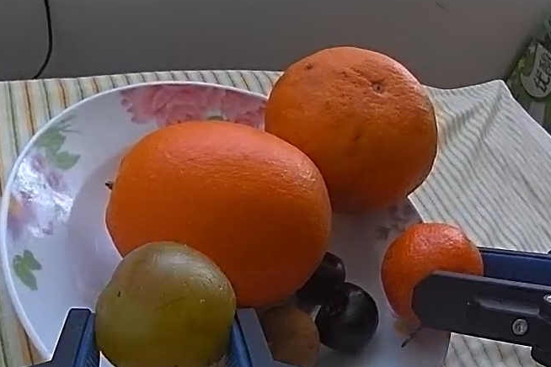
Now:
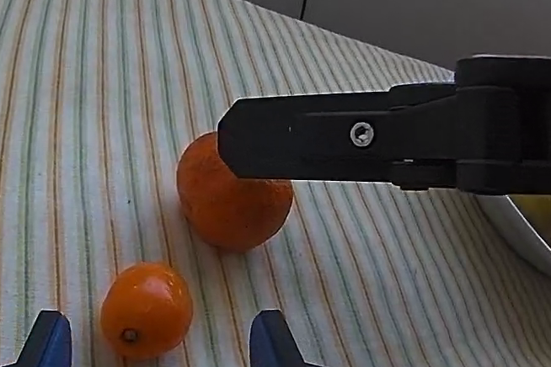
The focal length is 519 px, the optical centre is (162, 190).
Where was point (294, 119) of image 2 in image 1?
moved
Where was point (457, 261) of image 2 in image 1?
out of view
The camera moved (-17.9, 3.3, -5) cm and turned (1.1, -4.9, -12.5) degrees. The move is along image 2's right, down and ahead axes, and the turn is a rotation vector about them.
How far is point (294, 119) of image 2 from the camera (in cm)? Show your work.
Same point in image 1: it moved, so can't triangulate
Estimated depth ≈ 10.6 cm
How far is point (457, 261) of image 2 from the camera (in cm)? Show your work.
Same point in image 1: out of view, so can't triangulate
Estimated depth ≈ 20.1 cm
